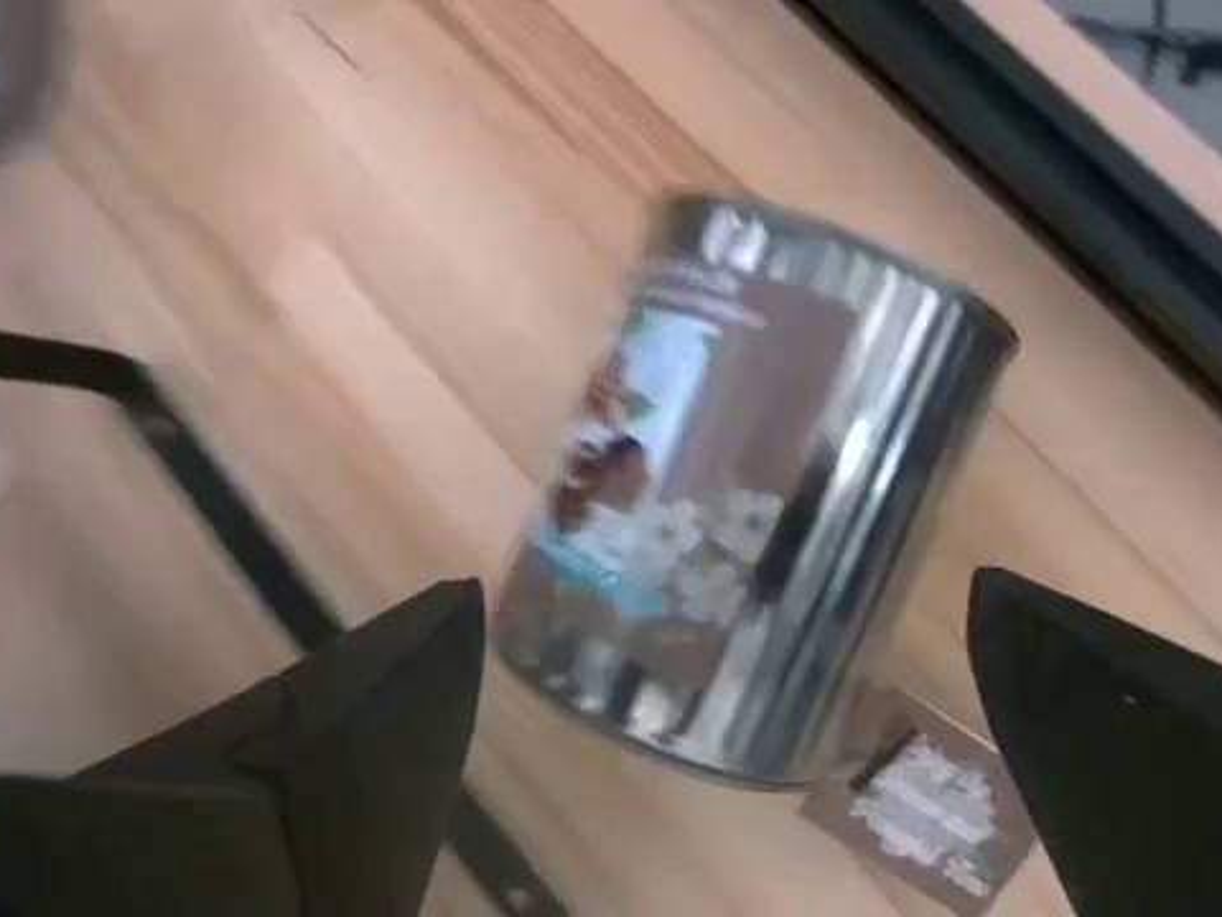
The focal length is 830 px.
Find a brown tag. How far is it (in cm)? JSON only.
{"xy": [930, 816], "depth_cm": 19.6}
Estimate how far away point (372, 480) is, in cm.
22.9
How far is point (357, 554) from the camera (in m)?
0.23
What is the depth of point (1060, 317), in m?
0.19
